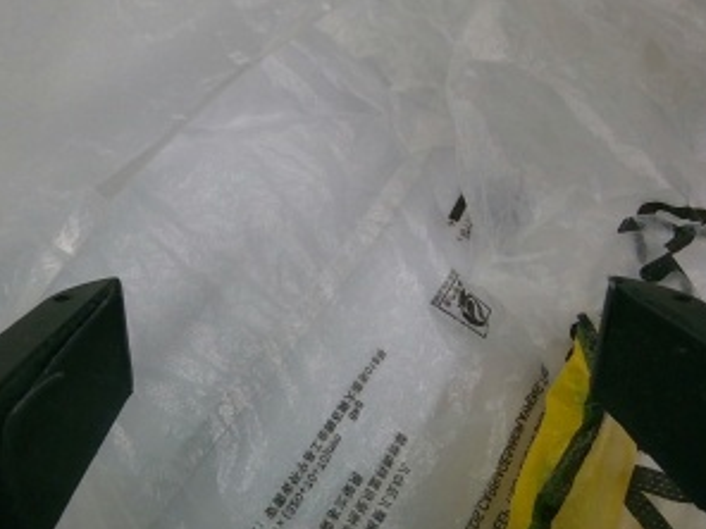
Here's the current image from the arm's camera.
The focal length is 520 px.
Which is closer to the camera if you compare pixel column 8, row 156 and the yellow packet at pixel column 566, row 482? yellow packet at pixel column 566, row 482
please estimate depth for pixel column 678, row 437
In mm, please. 78
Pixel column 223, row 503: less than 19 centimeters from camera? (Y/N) Y
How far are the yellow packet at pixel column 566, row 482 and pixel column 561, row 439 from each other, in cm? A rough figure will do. 1
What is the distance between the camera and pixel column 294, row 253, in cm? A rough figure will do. 18
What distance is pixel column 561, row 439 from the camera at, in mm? 143
